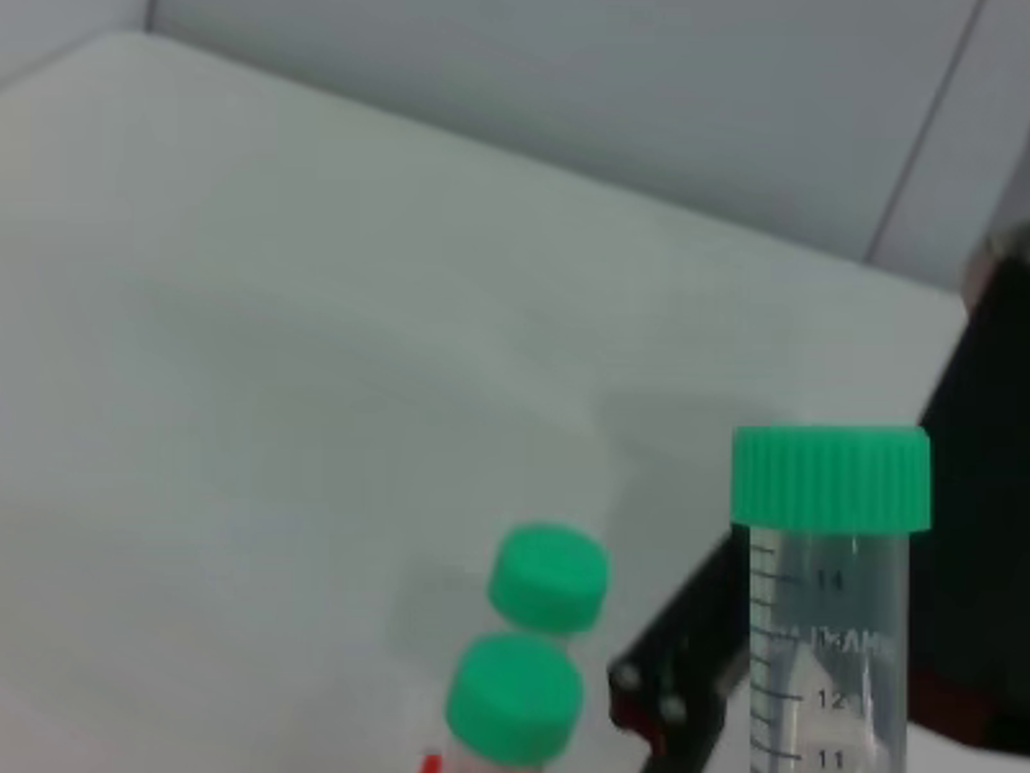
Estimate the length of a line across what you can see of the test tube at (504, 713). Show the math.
Actual span ≈ 2.0 cm
Opposite edges: (449, 704), (573, 726)
Span in pixels = sqrt((573 - 449)^2 + (726 - 704)^2) = 126 px
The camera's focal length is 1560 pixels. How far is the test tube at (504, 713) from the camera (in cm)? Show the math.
Distance from the camera = focal length * actual span / span in pixels = 1560 * 2.0 / 126 = 24.8 cm
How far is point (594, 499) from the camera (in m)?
0.518
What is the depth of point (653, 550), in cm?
50.2
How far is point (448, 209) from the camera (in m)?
0.689
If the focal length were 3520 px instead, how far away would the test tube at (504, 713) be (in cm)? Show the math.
Distance from the camera = focal length * actual span / span in pixels = 3520 * 2.0 / 126 = 55.9 cm
